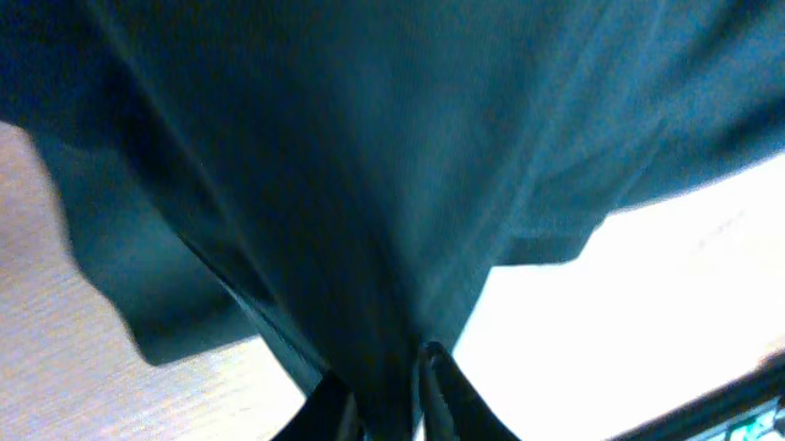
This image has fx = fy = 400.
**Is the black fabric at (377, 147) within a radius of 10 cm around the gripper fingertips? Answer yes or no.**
Yes

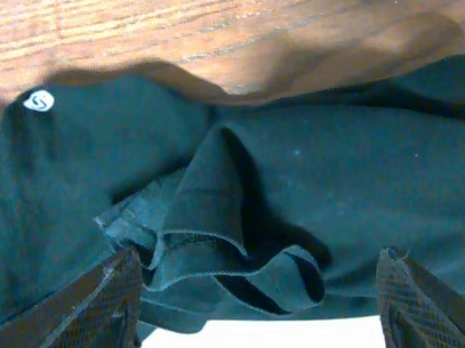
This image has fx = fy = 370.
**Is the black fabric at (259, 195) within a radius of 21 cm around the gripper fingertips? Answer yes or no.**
Yes

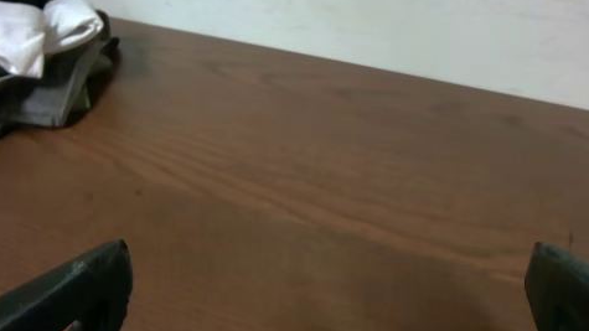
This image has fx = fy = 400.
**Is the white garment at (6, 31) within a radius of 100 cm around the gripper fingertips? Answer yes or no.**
Yes

